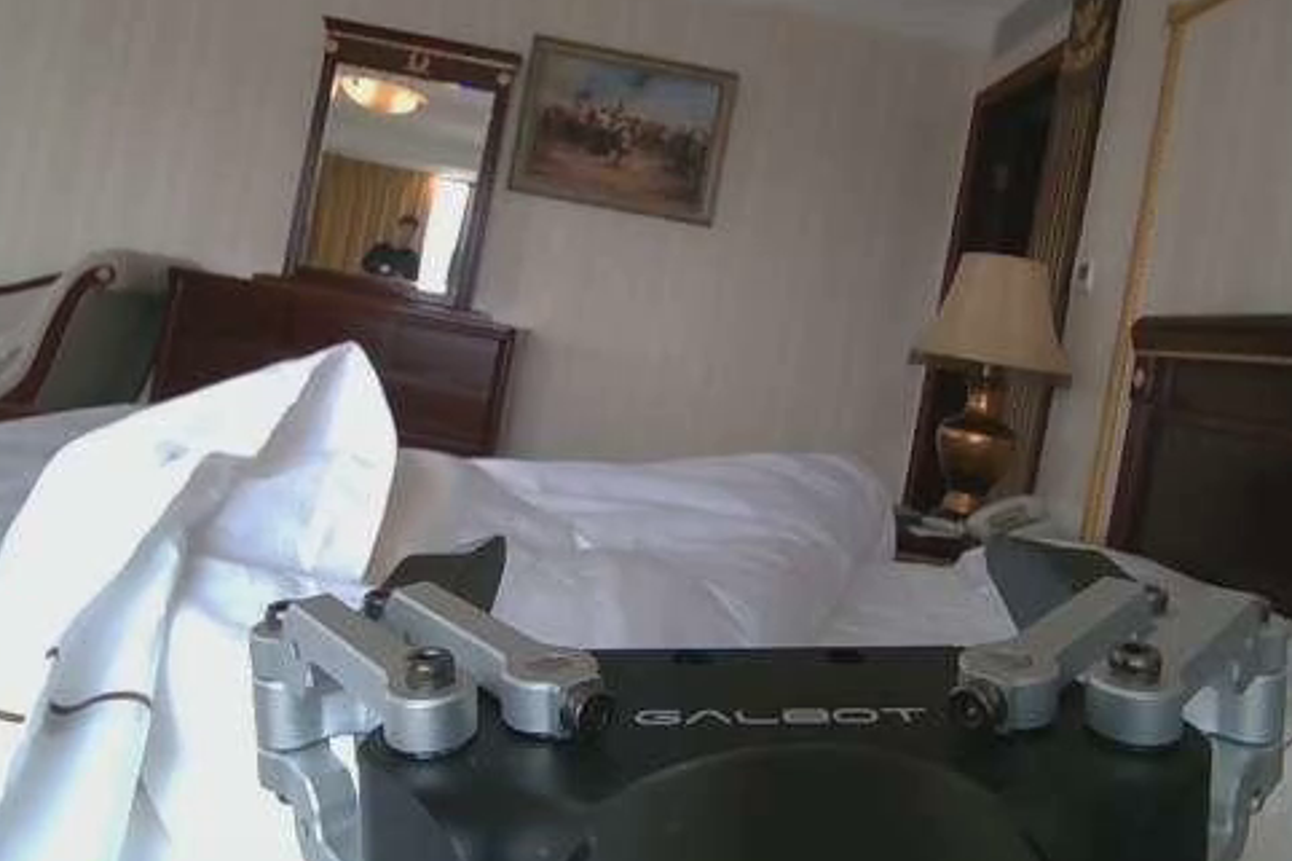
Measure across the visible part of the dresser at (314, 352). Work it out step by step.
True size: about 115.4 cm
Edges: (167, 324), (506, 390)
Apparent size = sqrt((506 - 167)^2 + (390 - 324)^2) = 345 px
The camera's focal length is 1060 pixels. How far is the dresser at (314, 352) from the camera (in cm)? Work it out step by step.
Distance = focal length * true size / apparent size = 1060 * 115.4 / 345 = 354.6 cm
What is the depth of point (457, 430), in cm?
359.9
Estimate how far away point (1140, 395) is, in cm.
236.6
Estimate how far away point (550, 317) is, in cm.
409.3
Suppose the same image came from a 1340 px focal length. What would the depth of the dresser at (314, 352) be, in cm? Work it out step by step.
Distance = focal length * true size / apparent size = 1340 * 115.4 / 345 = 448.2 cm
